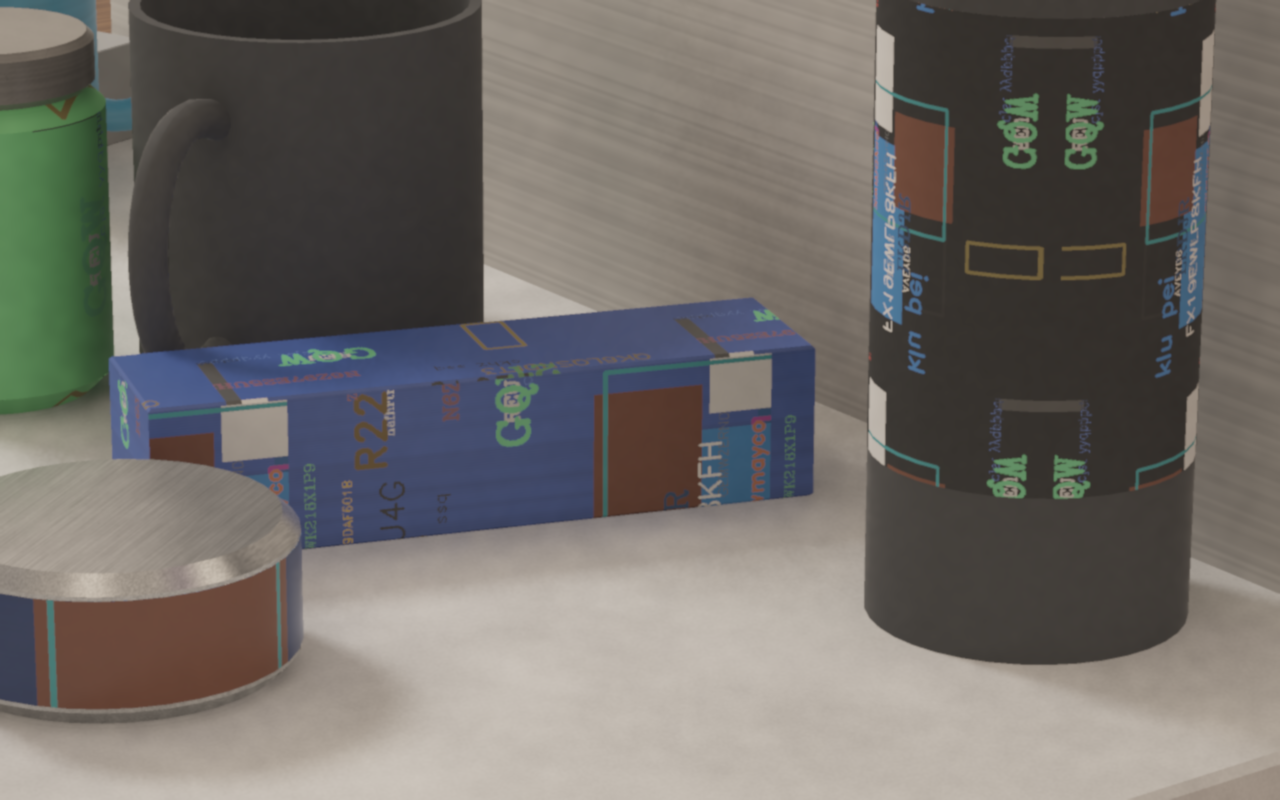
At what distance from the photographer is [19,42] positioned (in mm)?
1164

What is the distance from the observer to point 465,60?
114.2 centimetres

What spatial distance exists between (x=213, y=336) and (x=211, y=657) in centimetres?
18.1

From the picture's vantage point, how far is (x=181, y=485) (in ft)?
3.353

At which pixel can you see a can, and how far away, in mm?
(143, 590), 966 mm

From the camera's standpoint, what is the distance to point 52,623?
96.7 cm

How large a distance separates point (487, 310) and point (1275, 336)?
0.301 meters

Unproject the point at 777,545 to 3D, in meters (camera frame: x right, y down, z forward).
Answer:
(0.034, 0.035, 1.088)

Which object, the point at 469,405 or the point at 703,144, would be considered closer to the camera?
the point at 469,405

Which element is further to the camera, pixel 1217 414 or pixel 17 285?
pixel 17 285

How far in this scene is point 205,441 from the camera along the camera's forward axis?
106.7 centimetres

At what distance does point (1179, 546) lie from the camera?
1025 millimetres

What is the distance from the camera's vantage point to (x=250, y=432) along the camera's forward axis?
1.070 meters

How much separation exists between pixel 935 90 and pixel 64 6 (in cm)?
45.5

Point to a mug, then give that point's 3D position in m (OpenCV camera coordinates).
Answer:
[304, 169], at (-0.084, -0.058, 1.122)

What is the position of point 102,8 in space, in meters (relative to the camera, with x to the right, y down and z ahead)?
(-0.522, -0.380, 4.339)

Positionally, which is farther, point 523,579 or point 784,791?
point 523,579

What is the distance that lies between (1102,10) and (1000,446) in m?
0.102

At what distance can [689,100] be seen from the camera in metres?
1.218
